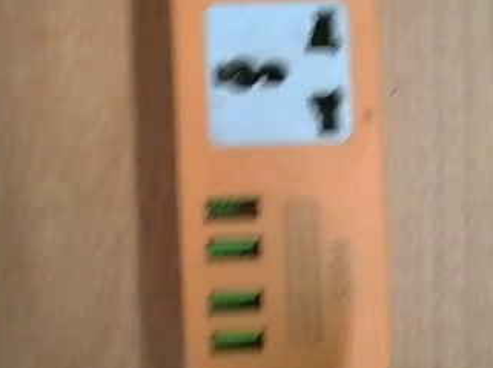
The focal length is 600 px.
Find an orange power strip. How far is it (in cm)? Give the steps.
Position in the image: (280, 141)
Edge pixels: (176, 117), (381, 108)
Span in pixels = sqrt((381 - 176)^2 + (117 - 108)^2) = 205 px
Actual span: about 4.8 cm
Distance = focal length * actual span / span in pixels = 600 * 4.8 / 205 = 14.0 cm
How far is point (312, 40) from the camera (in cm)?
14.2
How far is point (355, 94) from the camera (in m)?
0.142
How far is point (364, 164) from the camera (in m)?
0.141
